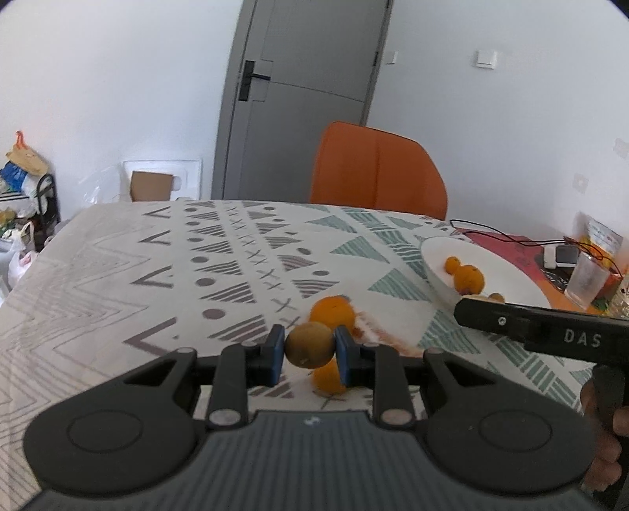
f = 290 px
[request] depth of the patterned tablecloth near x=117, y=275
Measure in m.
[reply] 0.241 metres.
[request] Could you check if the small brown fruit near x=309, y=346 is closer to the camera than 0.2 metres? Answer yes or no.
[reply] Yes.
